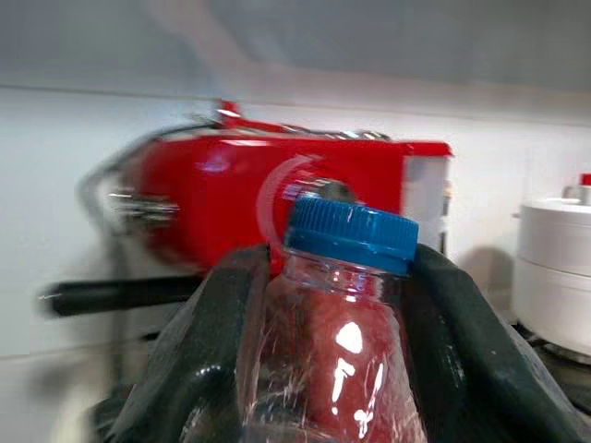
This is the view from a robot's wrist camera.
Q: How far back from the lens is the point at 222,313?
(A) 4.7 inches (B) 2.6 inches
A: B
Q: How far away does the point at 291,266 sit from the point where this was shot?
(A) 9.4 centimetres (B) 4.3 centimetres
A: A
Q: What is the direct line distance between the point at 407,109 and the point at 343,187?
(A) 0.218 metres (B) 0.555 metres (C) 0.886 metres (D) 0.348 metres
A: D
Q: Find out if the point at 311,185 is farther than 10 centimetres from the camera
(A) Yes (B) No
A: A
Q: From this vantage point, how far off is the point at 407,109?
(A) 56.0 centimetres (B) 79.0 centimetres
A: A
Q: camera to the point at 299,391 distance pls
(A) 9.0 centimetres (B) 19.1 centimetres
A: A
